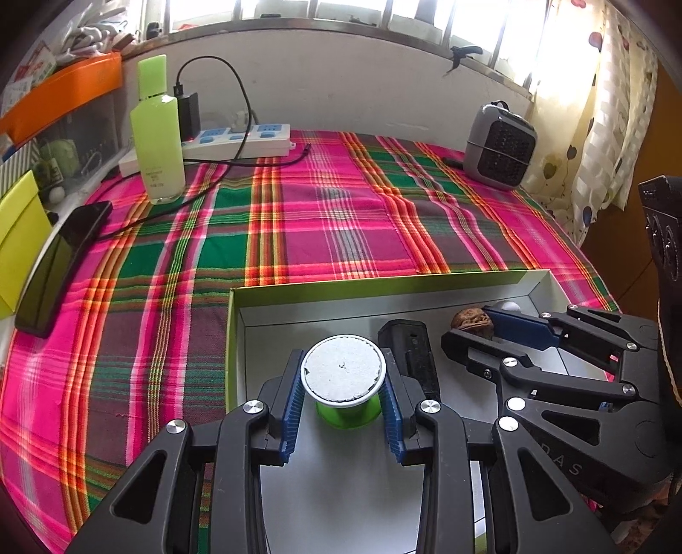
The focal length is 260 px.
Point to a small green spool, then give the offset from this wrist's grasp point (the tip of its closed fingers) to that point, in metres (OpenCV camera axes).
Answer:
(343,370), offset (0.001, -0.003, -0.030)

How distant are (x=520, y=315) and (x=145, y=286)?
0.252 m

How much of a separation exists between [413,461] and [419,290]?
0.105 m

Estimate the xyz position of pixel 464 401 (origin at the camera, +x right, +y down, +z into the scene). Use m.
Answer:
(0.074, 0.066, 0.134)

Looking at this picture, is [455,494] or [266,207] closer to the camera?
[455,494]

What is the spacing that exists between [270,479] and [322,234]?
175 mm

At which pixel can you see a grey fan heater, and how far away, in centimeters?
[498,145], 29.7 centimeters

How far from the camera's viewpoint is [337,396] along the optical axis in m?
0.092

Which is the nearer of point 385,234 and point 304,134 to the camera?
point 385,234

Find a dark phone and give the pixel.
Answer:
(59, 264)

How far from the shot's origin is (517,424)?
2.41 inches

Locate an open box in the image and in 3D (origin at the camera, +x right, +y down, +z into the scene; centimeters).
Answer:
(384, 283), at (2.3, -0.4, 14.1)

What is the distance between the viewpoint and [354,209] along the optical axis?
0.239 metres

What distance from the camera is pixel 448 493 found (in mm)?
42

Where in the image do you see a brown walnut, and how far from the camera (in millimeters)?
(472,324), 139 millimeters

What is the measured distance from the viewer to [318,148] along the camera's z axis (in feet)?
1.090

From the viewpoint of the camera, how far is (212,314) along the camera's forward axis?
0.150 metres

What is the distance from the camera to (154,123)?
15.5 centimetres

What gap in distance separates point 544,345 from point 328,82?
0.523 meters

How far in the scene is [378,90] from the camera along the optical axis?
409 mm

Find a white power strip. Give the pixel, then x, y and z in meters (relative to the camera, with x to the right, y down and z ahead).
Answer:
(239, 140), at (-0.128, -0.188, 0.275)

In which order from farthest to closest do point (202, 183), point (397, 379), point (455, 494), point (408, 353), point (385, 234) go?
point (202, 183) > point (385, 234) > point (408, 353) > point (397, 379) > point (455, 494)

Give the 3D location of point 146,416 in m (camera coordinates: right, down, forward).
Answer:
(-0.107, 0.070, 0.102)
